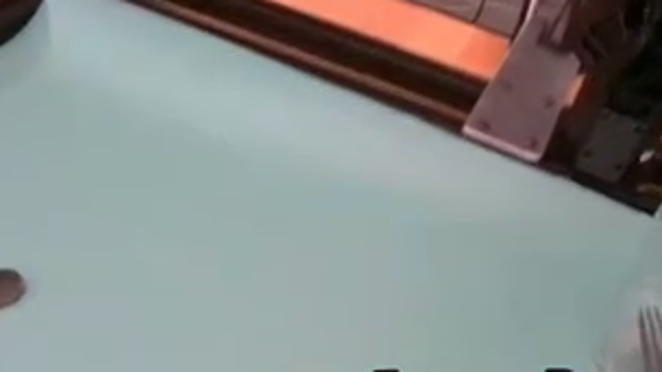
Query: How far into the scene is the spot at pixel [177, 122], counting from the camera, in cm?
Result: 41.9 cm.
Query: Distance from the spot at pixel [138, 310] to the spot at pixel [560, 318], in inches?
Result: 8.0 in.
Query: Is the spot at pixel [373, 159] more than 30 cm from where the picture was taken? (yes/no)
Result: Yes.
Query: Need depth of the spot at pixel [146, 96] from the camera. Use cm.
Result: 43.4 cm.
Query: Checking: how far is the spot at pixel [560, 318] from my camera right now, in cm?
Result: 34.1 cm.
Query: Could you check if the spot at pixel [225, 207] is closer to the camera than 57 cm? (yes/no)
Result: Yes.
